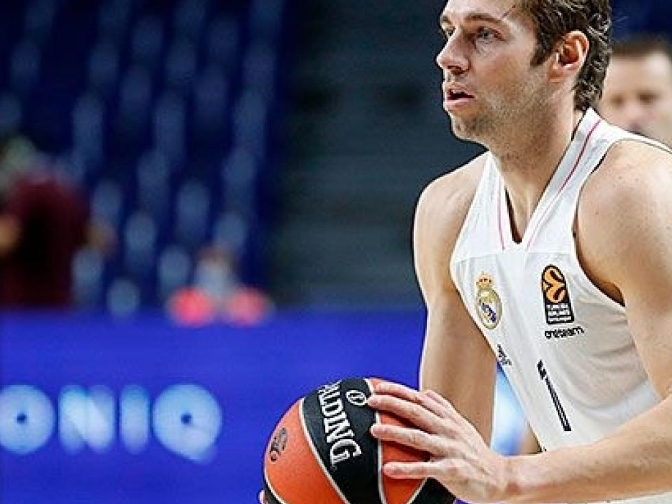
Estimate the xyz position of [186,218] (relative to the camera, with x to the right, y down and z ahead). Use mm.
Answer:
(-1009, -224, 22682)

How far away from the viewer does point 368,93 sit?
85.7ft

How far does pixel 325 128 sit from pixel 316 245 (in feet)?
7.04

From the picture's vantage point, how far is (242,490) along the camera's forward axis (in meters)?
16.4

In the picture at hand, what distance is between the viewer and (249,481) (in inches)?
647

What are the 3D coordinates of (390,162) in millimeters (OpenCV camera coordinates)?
(408, -669, 25154)

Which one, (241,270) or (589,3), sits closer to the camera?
(589,3)

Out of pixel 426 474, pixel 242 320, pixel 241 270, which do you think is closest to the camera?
pixel 426 474

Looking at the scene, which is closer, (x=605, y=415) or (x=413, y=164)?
(x=605, y=415)

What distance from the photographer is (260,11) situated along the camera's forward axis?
26.7 meters

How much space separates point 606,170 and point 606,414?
0.39 meters

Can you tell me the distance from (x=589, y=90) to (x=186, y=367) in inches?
439

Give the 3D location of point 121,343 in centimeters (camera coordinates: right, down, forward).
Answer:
(-106, 45, 1654)

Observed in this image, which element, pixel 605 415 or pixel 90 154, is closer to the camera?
pixel 605 415

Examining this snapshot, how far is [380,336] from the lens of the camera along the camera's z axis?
54.3ft

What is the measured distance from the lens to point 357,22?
26983mm

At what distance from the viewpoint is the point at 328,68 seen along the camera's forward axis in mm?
26406

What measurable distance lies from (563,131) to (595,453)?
2.45 ft

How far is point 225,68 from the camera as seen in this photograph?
2547 centimetres

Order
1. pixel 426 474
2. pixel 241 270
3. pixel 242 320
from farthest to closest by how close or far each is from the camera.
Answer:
1. pixel 241 270
2. pixel 242 320
3. pixel 426 474

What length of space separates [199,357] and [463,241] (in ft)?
35.9

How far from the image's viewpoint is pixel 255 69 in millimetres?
25511

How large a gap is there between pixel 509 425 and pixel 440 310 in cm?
944
